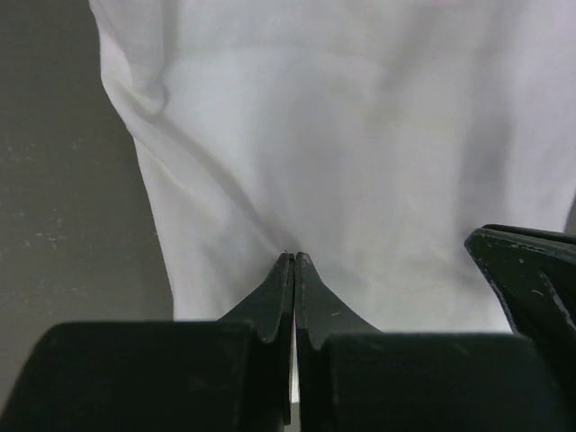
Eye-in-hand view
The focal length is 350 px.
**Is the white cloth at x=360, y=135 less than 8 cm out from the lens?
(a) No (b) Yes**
(a) No

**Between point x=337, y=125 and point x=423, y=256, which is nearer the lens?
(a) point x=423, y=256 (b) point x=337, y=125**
(b) point x=337, y=125

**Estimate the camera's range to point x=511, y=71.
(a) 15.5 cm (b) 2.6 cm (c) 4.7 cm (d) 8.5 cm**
(a) 15.5 cm

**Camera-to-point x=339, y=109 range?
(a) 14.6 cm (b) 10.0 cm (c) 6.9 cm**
(a) 14.6 cm

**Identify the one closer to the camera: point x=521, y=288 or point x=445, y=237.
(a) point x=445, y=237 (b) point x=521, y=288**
(b) point x=521, y=288

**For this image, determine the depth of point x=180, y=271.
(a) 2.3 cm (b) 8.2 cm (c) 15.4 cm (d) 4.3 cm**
(c) 15.4 cm

